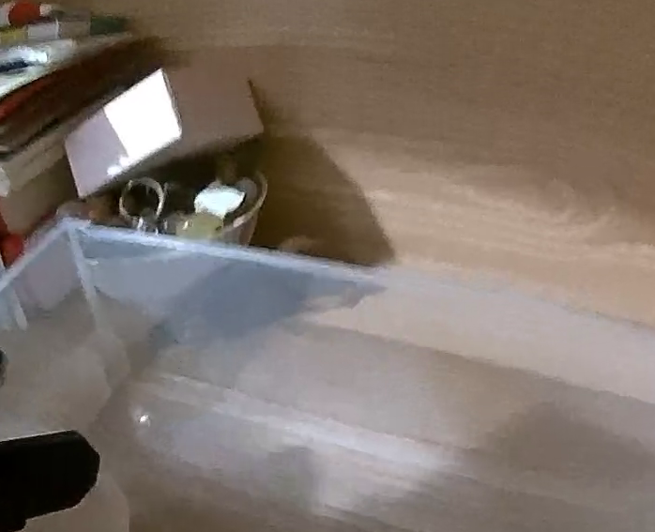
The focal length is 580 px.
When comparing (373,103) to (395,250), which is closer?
(373,103)

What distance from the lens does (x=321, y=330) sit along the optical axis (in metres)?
0.211

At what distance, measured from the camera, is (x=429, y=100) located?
10.62 inches

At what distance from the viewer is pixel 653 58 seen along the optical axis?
0.215 meters

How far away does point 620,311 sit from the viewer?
28.1 cm

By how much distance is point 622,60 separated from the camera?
8.74 inches

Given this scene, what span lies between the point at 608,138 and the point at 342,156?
0.133 metres

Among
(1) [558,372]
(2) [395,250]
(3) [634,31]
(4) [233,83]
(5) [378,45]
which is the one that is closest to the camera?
(1) [558,372]

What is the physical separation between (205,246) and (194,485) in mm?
91

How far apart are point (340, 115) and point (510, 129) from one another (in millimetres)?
84

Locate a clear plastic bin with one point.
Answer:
[251, 261]

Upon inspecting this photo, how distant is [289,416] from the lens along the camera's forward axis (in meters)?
0.236

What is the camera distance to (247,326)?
0.732 ft

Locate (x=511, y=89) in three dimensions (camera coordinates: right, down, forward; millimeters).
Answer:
(80, -85, 251)

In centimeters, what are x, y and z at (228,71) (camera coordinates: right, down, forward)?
(-5.5, -10.7, 30.0)

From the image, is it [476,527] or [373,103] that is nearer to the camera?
[476,527]

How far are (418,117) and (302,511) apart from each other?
0.188 meters

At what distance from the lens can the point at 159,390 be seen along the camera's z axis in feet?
0.826
